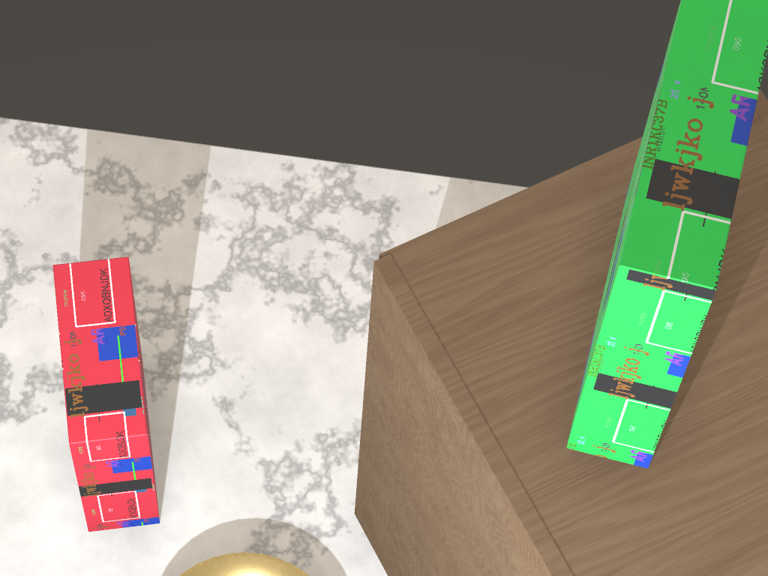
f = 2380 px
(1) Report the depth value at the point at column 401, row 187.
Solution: About 2.22 meters from the camera.
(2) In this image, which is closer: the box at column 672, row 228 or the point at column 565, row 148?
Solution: Should be the box at column 672, row 228.
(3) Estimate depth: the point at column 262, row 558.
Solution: Somewhere near 2.03 meters.
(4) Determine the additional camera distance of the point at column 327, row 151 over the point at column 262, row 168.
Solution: About 0.83 meters further away.
